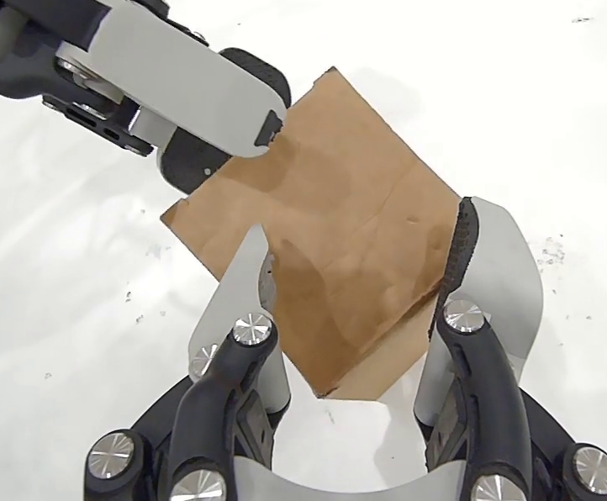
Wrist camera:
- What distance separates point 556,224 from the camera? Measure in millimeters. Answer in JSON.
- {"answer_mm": 191}
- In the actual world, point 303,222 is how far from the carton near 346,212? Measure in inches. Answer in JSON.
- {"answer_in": 0.6}
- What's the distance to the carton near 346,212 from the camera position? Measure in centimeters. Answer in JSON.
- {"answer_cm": 12.9}
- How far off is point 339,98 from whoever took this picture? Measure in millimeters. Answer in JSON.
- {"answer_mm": 135}
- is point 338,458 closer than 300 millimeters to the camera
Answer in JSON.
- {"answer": true}
